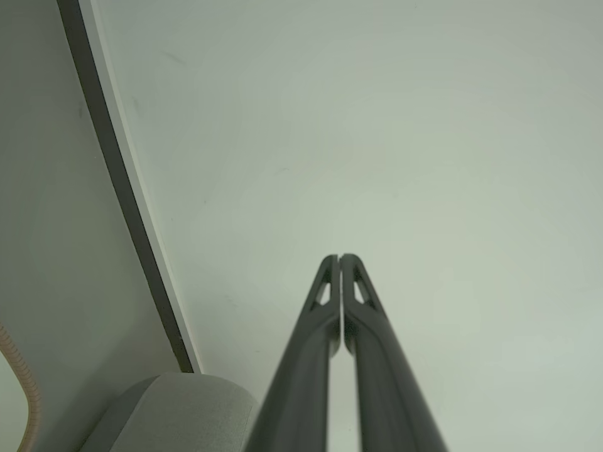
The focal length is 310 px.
Pixel (444,73) lies at roughly 523 mm from the camera.
From where the picture was taken, pixel (385,41) is about 517 mm away.
When pixel (51,111) and pixel (247,242) are compared by distance to the camera, the closer is pixel (51,111).
Pixel (6,204) lies at roughly 481 mm from the camera.
From the viewpoint of this photo, pixel (546,284) is 672 mm away.
Pixel (51,111) lies at a distance from pixel (444,73) of about 680 mm.
